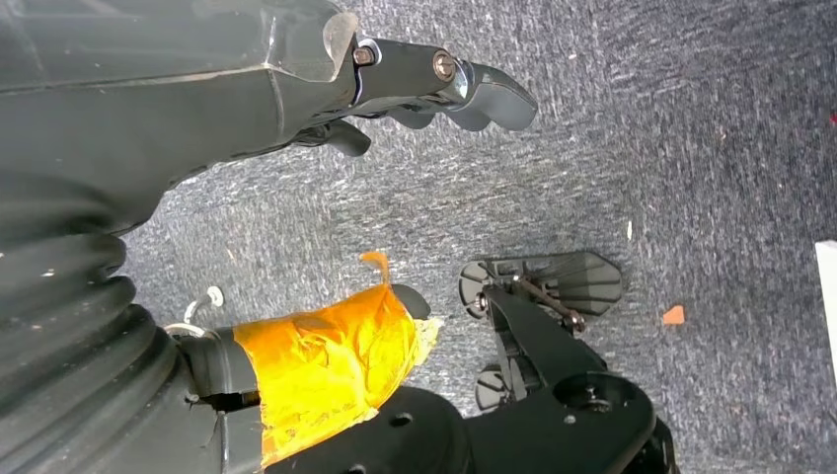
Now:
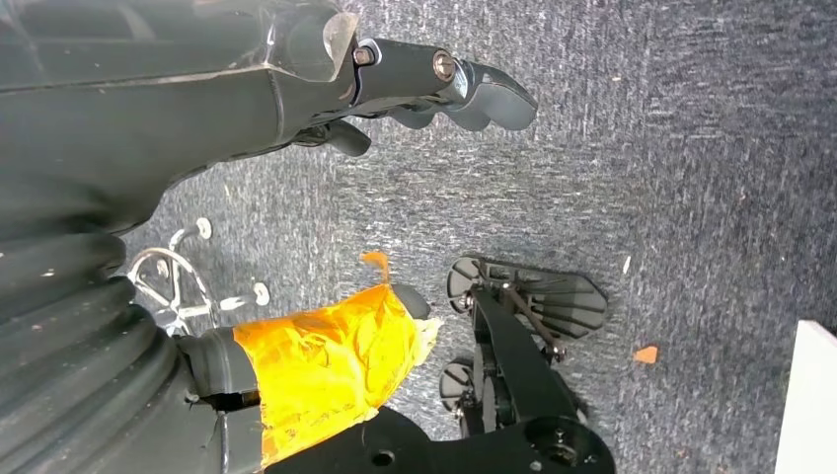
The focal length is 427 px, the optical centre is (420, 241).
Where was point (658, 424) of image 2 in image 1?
[706, 385]
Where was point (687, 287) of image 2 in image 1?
[695, 238]
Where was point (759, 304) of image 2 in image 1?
[771, 237]
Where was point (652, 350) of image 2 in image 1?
[678, 309]
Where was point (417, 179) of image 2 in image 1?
[407, 198]
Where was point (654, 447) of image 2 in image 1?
[709, 411]
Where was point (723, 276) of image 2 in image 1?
[728, 218]
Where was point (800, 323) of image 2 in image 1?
[818, 245]
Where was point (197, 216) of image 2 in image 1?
[207, 286]
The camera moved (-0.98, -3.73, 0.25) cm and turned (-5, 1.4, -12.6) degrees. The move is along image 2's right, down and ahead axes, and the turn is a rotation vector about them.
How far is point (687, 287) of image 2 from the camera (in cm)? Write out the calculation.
In image 1: (695, 238)
Lens distortion: small
Without the rotation = (695, 238) rotated by (5, -1.4, 12.6) degrees = (678, 259)
Parallax in y = 259 - 287 = -28 px
Pixels from centre = 259 - 241 = 18 px
Depth = (focal length * move down - pixels from centre * move ahead) / parallax = (427 * (-3.73) - 18 * 0.25) / (-28) = (-1592.71 - 4.5) / (-28) = -1597.21 / (-28) = 57.0 cm
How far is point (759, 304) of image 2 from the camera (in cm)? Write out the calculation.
In image 1: (771, 237)
Lens distortion: small
Without the rotation = (771, 237) rotated by (5, -1.4, 12.6) degrees = (750, 274)
Parallax in y = 274 - 304 = -30 px
Pixels from centre = 274 - 241 = 33 px
Depth = (focal length * move down - pixels from centre * move ahead) / parallax = (427 * (-3.73) - 33 * 0.25) / (-30) = (-1592.71 - 8.25) / (-30) = -1600.96 / (-30) = 53.4 cm
